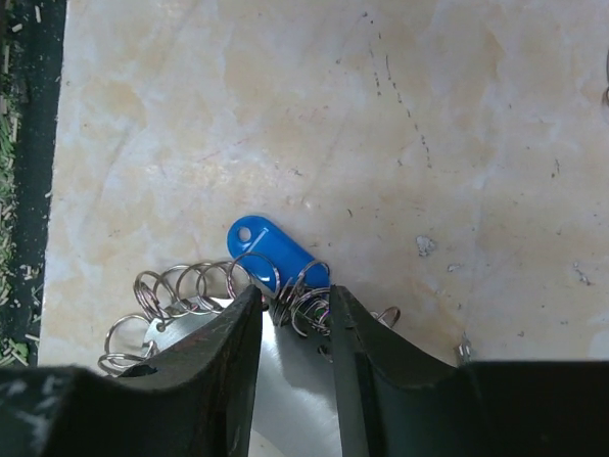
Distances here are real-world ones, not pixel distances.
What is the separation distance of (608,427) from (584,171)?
0.529ft

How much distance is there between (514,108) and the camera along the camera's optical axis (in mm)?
161

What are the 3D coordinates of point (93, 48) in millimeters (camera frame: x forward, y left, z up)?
(172, 90, 77)

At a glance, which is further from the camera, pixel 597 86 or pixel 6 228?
pixel 6 228

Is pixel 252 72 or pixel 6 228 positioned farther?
pixel 6 228

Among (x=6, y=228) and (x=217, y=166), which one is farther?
(x=6, y=228)

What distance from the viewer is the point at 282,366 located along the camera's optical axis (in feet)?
0.56

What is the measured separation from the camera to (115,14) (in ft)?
0.56

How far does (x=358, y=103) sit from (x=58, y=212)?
0.14 meters

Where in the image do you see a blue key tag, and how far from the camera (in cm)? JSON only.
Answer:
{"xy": [275, 256], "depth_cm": 16.6}

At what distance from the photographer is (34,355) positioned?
19.6 centimetres

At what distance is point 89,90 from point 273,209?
3.73 inches

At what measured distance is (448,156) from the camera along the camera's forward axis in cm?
16.4

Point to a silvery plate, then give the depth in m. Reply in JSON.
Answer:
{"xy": [292, 399], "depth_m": 0.173}

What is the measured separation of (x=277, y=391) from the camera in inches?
6.80

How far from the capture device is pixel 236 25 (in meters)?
0.17

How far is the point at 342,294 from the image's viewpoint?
12.9 cm

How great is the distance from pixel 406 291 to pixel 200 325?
9.0cm

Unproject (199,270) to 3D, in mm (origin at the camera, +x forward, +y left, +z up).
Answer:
(173, 45, -18)
